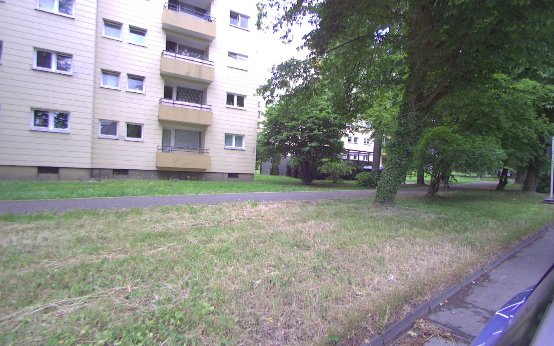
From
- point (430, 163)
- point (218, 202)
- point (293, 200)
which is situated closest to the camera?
point (218, 202)

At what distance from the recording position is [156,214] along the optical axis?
6266 millimetres

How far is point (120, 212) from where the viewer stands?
6456mm

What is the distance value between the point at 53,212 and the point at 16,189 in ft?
19.6

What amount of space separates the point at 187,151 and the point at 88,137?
18.9ft

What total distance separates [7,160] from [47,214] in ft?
32.5

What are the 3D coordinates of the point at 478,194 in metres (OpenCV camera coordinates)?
(10.54, 1.09, 15.36)

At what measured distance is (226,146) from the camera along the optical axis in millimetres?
19182

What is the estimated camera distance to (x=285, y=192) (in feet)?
41.1

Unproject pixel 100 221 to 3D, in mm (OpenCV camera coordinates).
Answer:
(-3235, 861, 5263)

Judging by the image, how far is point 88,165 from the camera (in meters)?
14.0

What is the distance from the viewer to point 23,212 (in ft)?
19.3

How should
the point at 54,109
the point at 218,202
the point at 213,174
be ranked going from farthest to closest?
the point at 213,174 → the point at 54,109 → the point at 218,202

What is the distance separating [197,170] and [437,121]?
13265 millimetres

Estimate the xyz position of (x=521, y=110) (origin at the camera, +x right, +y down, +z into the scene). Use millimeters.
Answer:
(10475, -2593, 12563)

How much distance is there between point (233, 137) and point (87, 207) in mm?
13218

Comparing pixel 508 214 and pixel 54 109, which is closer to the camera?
pixel 508 214

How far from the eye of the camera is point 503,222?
725 centimetres

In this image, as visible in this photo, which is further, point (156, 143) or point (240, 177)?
point (240, 177)

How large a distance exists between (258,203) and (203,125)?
35.3 ft

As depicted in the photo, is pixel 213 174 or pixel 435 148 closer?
pixel 435 148

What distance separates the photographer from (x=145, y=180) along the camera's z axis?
1517 centimetres

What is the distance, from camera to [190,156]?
1714 cm
